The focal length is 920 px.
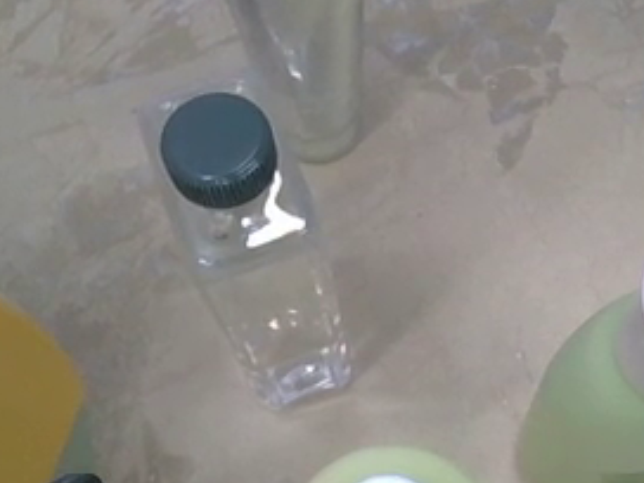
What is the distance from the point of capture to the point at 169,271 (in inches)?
18.93

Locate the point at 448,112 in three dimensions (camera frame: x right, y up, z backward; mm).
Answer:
(70, 70, -508)

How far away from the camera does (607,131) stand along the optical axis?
49.4cm

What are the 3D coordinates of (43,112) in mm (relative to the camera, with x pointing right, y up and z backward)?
(-150, 69, -531)

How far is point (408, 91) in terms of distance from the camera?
1.696 feet

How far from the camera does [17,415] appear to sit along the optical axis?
1.008 ft

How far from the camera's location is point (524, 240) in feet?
1.544

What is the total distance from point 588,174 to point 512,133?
1.83 inches

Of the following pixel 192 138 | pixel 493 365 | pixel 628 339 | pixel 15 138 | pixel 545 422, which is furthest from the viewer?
pixel 15 138

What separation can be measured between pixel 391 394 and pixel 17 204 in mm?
222

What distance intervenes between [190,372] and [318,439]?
7.2cm

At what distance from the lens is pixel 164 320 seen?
1.538ft

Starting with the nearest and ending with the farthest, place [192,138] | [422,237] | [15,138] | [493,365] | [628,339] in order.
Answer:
1. [628,339]
2. [192,138]
3. [493,365]
4. [422,237]
5. [15,138]

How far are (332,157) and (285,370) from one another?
14.2cm

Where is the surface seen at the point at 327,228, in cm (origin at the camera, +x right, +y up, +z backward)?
(0.4, 0.6, -48.4)

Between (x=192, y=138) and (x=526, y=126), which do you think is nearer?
(x=192, y=138)

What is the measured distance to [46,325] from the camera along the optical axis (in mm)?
474

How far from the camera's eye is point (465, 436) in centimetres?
42.8

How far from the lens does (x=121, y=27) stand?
1.811 feet

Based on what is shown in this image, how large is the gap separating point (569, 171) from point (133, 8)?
0.266m

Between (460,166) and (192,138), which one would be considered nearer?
(192,138)

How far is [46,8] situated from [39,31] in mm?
17
